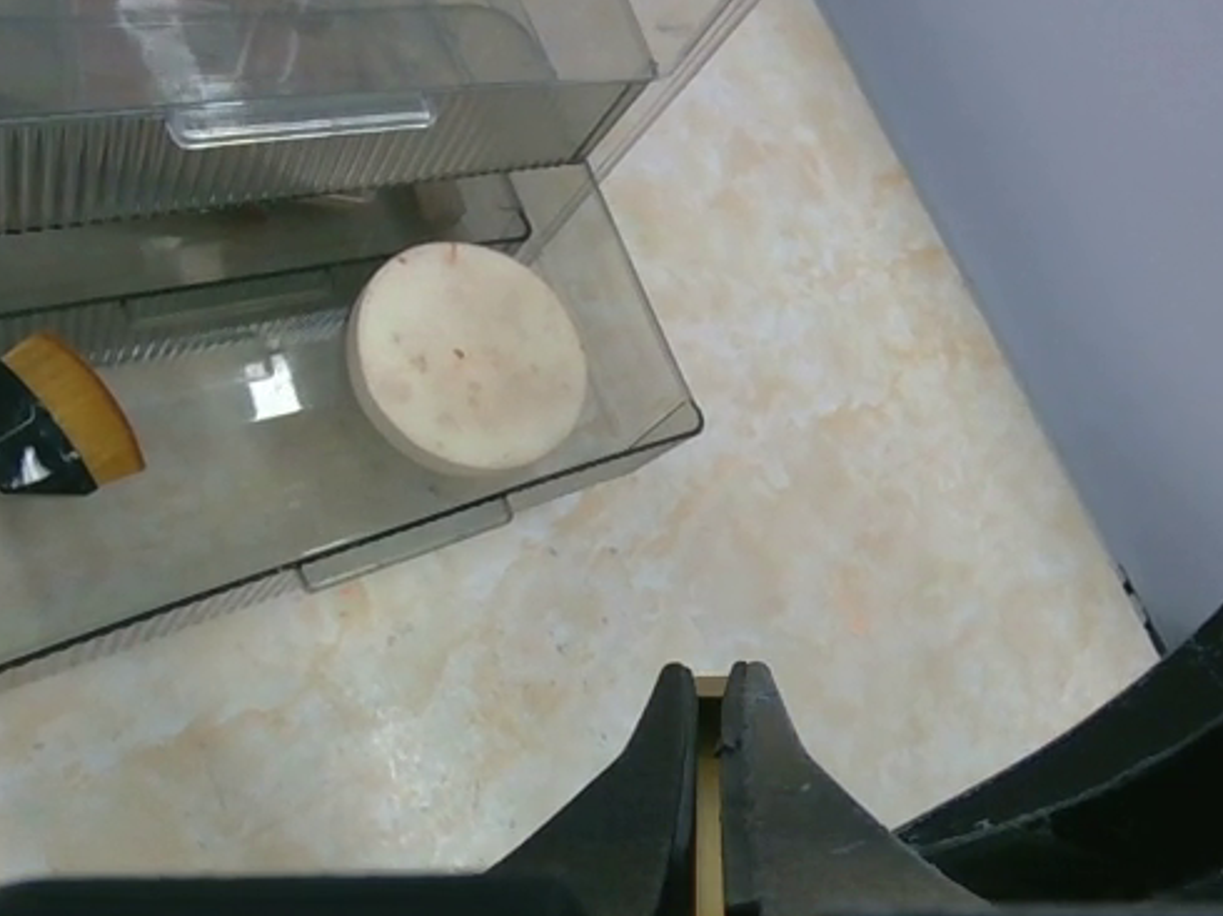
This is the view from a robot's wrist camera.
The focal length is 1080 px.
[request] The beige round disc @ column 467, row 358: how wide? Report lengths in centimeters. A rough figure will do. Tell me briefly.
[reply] Probably around 9 cm.
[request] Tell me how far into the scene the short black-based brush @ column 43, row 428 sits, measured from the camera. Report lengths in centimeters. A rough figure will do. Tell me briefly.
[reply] Roughly 29 cm from the viewpoint.
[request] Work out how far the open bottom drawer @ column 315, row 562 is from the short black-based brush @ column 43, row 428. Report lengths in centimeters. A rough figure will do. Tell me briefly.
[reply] roughly 8 cm
